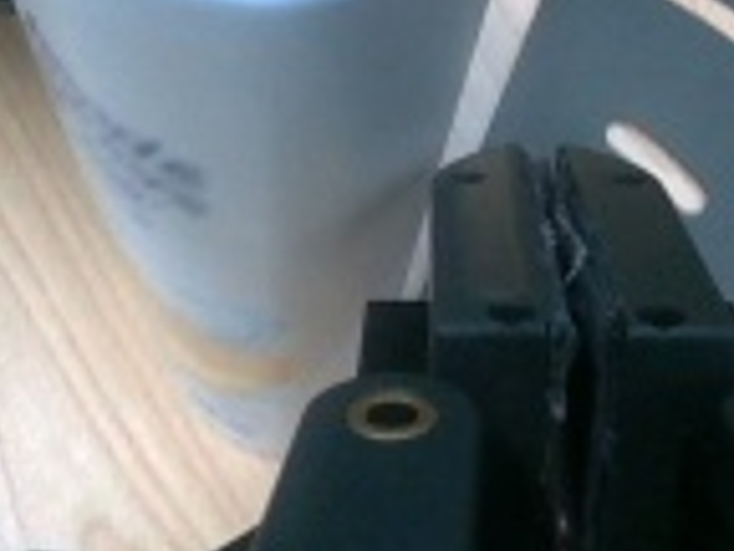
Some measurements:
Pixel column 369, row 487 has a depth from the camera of 6.7 cm.
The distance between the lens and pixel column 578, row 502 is 8.4 cm.
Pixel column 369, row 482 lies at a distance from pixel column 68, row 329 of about 14.9 cm.
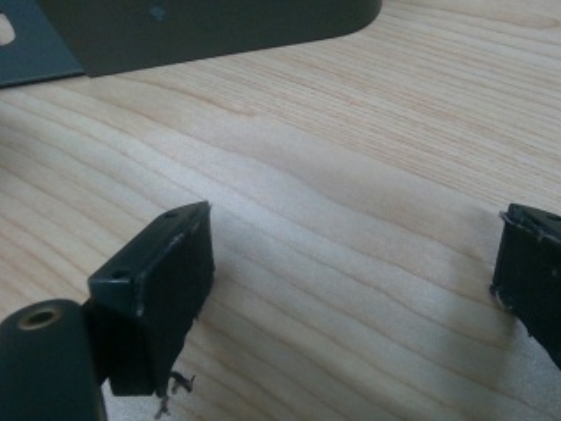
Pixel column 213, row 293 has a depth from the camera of 10.3 cm.
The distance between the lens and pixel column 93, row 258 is 11.2 cm.
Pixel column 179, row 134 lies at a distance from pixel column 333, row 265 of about 6.8 cm.
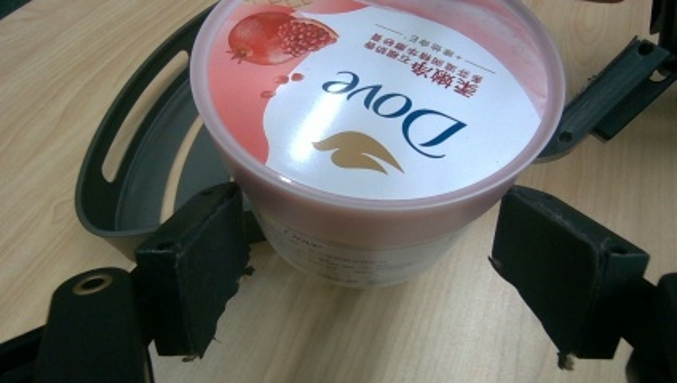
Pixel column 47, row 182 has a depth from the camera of 22.4 cm.
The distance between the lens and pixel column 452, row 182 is 6.6 cm.
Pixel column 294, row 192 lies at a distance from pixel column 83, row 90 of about 28.5 cm.
